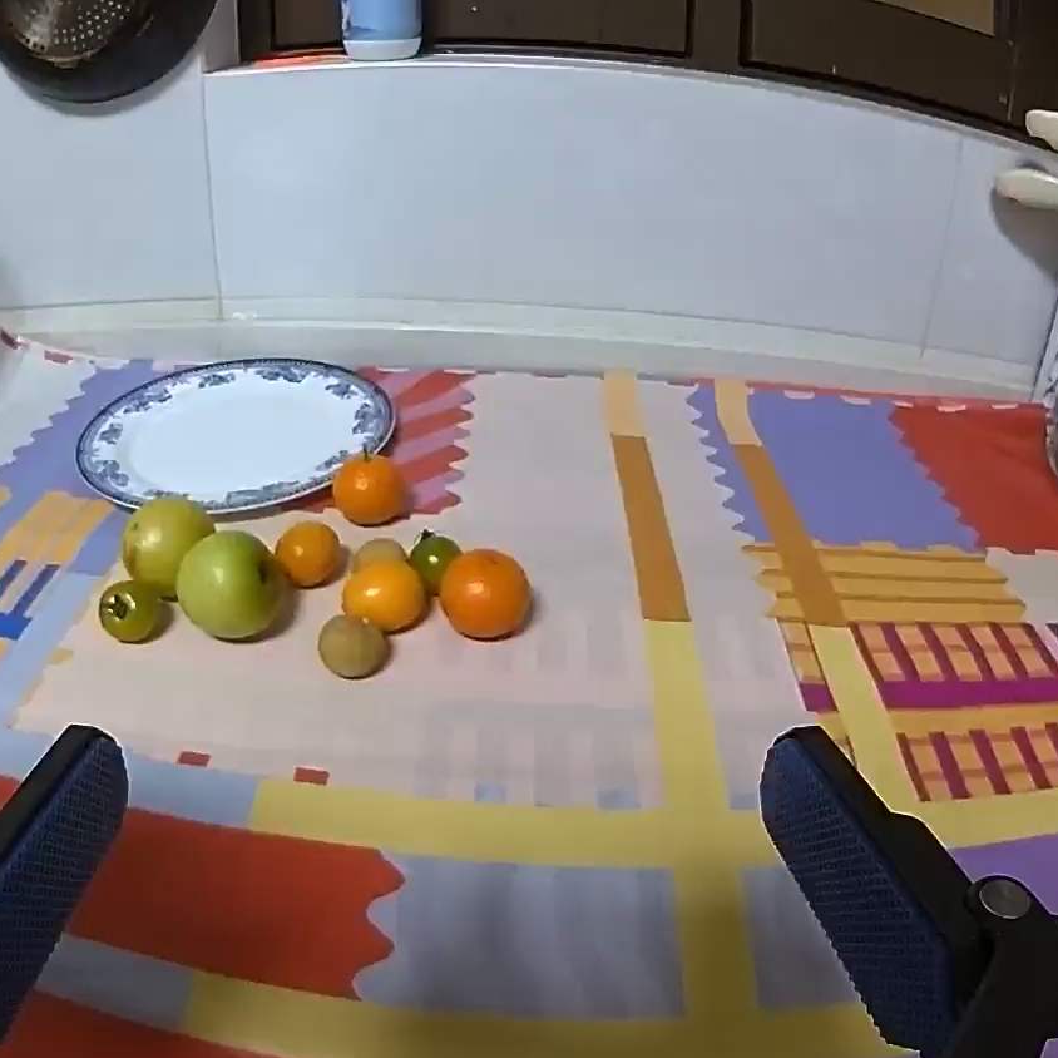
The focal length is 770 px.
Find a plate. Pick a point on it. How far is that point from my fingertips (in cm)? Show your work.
Where the fingertips would meet: pixel (452, 712), depth ≈ 12.9 cm
Plate: pixel (235, 438), depth ≈ 51.6 cm
Ahead = object depth - fingertip depth = 51.6 - 12.9 = 38.7 cm
Right of the fingertips ≈ -14.6 cm
Down from the fingertips ≈ -7.9 cm
Straight-line distance = √(ahead² + right² + down²) = √(38.7² + (-14.6)² + (-7.9)²) = 42.1 cm
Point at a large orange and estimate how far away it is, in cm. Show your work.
Location: (485, 591)
Edges: (439, 594), (530, 594)
Apparent size = 530 - 439 = 91 px
Real size ≈ 4.1 cm
Depth = focal length × real size / apparent size = 770 × 4.1 / 91 = 34.7 cm
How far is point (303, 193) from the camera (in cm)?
54.8
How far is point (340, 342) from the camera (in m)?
0.596
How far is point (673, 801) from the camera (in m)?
0.272
